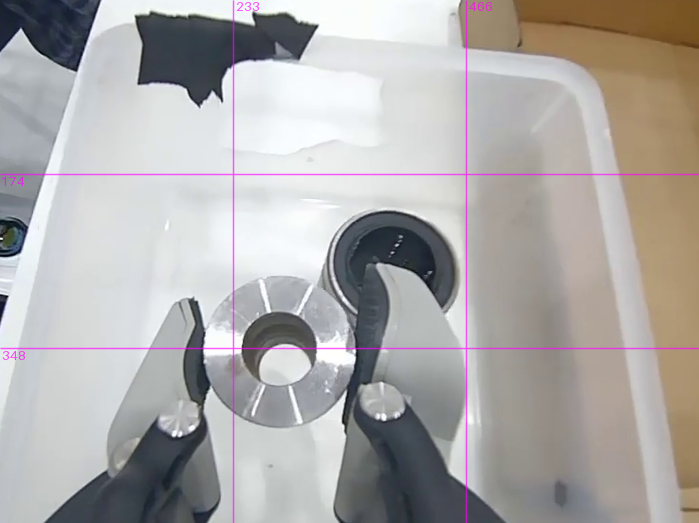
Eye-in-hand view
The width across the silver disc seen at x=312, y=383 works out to 4 cm.
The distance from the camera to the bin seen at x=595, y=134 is 16 cm.
